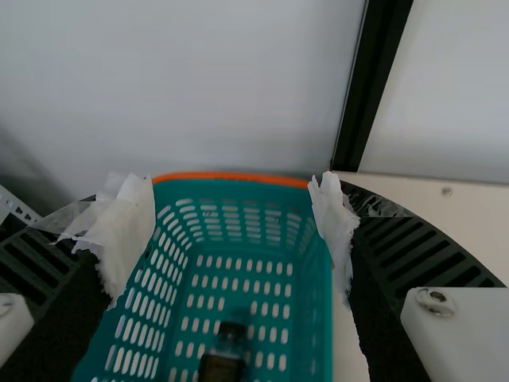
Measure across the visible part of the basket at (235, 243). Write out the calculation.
True span ≈ 25.4 cm
Edges: (202, 173), (202, 353)
Span in pixels = 353 − 173 = 180 px
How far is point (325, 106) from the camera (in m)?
0.46
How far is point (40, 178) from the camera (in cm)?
79.3
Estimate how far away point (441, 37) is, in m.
0.35
